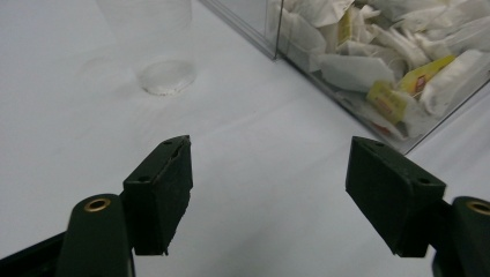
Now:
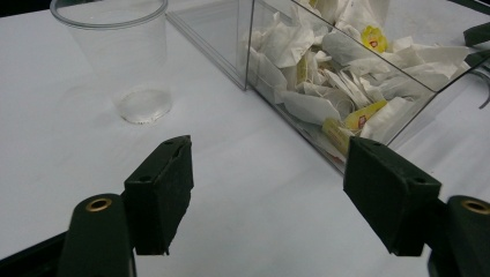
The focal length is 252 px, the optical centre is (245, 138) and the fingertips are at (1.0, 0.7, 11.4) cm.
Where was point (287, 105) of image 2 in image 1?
[324, 72]
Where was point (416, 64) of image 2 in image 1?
[486, 14]
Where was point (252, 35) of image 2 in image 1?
out of view
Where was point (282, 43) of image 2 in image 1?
[320, 0]
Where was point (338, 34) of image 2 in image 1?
out of view
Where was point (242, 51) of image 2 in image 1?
[272, 14]
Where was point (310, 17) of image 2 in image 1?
out of view
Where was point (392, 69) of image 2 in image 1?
[454, 23]
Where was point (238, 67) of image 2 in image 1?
[267, 34]
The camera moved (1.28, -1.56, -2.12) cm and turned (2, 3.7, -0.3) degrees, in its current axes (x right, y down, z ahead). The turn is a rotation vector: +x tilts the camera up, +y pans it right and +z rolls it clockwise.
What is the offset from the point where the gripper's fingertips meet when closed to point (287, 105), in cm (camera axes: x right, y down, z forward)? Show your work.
In image 1: (324, 72)
Lens distortion: small
Corrected for the turn = (324, 72) rotated by (-2, -3.7, 0.3) degrees = (306, 83)
Disparity in y = 83 - 105 = -22 px
Pixels from centre = 83 - 138 = -55 px
Depth = (focal length * move down - pixels from centre * move ahead) / disparity = (252 * (-1.56) - (-55) * (-2.12)) / (-22) = (-393.12 - 116.6) / (-22) = -509.72 / (-22) = 23.2 cm
Right of the camera = (x - centre x) * depth / focal length = (287 - 245) * 23.2 / 252 = 3.9 cm
Down from the camera = (y - centre y) * depth / focal length = (105 - 138) * 23.2 / 252 = -3.0 cm
Offset = (right, down, depth) - fingertips = (3.9, -3.0, 23.2) - (1.0, 0.7, 11.4) = (2.9, -3.7, 11.8) cm
Between the fingers? no
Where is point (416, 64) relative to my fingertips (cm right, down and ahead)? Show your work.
In image 1: (486, 14)
Lens distortion: small
Corrected for the turn = (486, 14) rotated by (-2, -3.7, 0.3) degrees = (454, 32)
Disparity in x = 454 - 416 = 38 px
Pixels from centre = 454 - 245 = 209 px
Depth = (focal length * move right - pixels from centre * move ahead) / disparity = (252 * 1.28 - 209 * (-2.12)) / 38 = (322.56 - (-443.08)) / 38 = 765.64 / 38 = 20.1 cm
Right of the camera: about 13.8 cm
Down from the camera: about -6.1 cm
Offset = (right, down, depth) - fingertips = (13.8, -6.1, 20.1) - (1.0, 0.7, 11.4) = (12.8, -6.8, 8.7) cm
Between the fingers? no
